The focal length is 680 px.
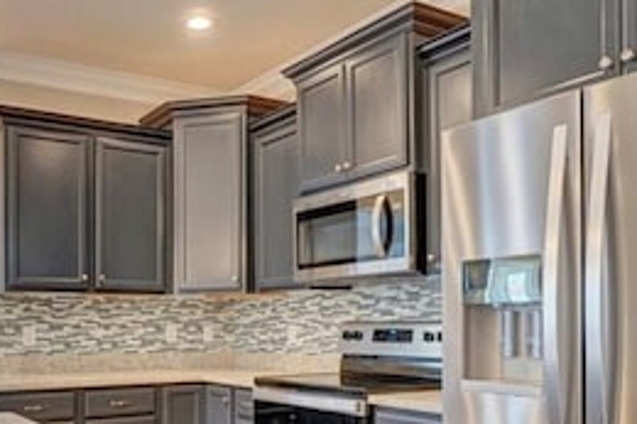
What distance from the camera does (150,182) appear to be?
13.4ft

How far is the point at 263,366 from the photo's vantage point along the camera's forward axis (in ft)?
14.3

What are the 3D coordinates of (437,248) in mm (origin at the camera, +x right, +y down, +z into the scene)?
(466, 174, 3031)

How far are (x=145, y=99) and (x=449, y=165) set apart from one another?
2843mm

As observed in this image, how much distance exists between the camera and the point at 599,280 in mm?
1827

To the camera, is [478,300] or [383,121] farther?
[383,121]

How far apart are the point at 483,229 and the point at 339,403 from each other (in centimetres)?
107

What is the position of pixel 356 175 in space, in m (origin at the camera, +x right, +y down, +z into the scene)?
(0.14, -0.15, 3.31)

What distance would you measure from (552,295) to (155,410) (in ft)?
7.82

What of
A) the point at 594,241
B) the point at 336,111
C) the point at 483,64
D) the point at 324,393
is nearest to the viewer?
the point at 594,241

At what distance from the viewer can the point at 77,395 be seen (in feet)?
10.7

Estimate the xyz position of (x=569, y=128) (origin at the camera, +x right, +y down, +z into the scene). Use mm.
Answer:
(610, -190, 1970)

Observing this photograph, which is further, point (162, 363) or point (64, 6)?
point (162, 363)

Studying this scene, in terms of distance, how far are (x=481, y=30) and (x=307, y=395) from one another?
1568mm

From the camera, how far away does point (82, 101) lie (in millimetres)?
4306

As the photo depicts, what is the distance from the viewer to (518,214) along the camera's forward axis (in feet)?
6.76

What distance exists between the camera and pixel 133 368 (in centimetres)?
414

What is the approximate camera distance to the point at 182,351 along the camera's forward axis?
443 centimetres

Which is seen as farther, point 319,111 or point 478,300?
point 319,111

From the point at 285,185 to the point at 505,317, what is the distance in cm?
195

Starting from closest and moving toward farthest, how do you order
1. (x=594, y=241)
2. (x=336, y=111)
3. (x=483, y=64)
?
(x=594, y=241)
(x=483, y=64)
(x=336, y=111)

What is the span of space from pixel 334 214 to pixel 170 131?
1336 mm

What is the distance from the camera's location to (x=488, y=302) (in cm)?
215
